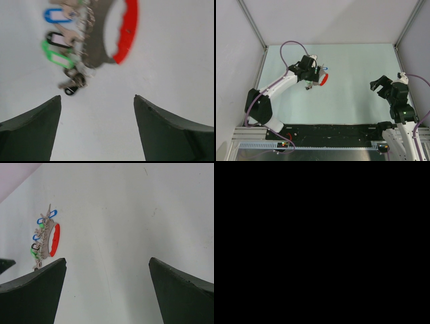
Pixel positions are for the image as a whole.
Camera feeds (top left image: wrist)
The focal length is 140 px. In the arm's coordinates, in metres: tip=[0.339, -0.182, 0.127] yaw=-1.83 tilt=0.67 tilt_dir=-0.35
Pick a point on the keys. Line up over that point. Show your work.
Keys: pixel (71, 36)
Spot straight below the gripper: (93, 77)
Offset right in the image ≈ -0.038 m
Offset up in the image ≈ 0.074 m
Image right, in the arm's axes = (cos(yaw), sin(yaw)) = (cos(-1.83), sin(-1.83)) = (-0.256, -0.967)
Image up, in the arm's axes = (-sin(yaw), cos(yaw)) = (0.967, -0.256)
Move = offset right · image right + offset up · image up = -0.038 · (-0.256, -0.967) + 0.074 · (0.967, -0.256) = (0.081, 0.018) m
Goal = tip + move = (0.339, -0.182) + (0.081, 0.018) = (0.420, -0.164) m
Length of the move = √(0.081² + 0.018²) = 0.083 m
Lined up to begin with (within 0.02 m)? 0.083 ≥ 0.02, so no
